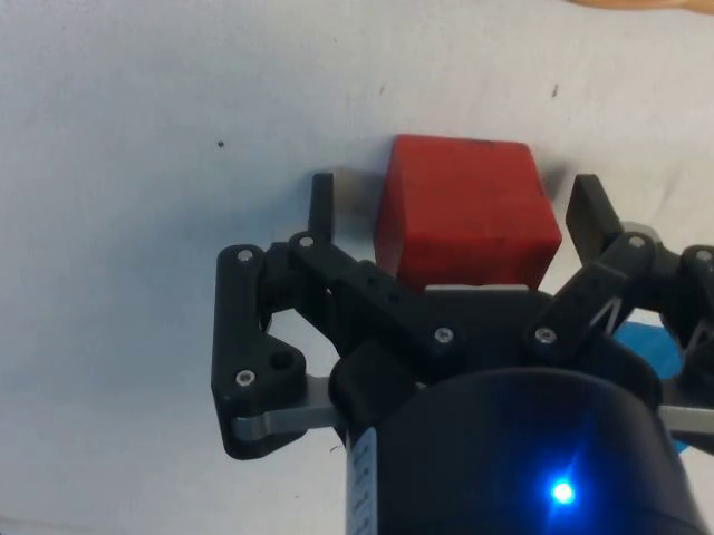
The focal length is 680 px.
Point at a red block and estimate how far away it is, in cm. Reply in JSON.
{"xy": [463, 222], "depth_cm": 20.8}
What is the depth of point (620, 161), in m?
0.251
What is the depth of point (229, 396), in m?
0.142
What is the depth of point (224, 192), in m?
0.251
